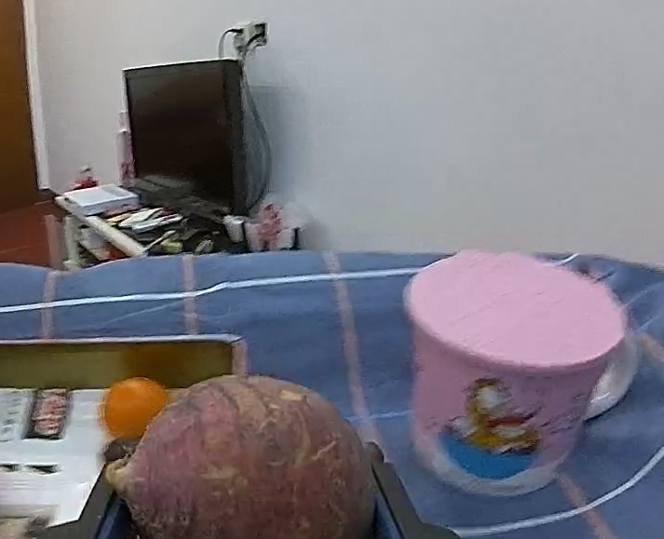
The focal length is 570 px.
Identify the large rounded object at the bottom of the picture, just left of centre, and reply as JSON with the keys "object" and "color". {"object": "rounded root vegetable or fruit with rough skin", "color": "reddish purple"}
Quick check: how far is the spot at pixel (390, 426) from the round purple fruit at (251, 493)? They're about 0.222 meters apart.
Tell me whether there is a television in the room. Yes, there is a television in the background.
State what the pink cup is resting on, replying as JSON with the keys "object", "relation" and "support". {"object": "pink cup", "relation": "on", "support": "blue cloth with white and orange stripes"}
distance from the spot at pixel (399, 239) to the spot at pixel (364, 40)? Estimated: 0.481 meters.
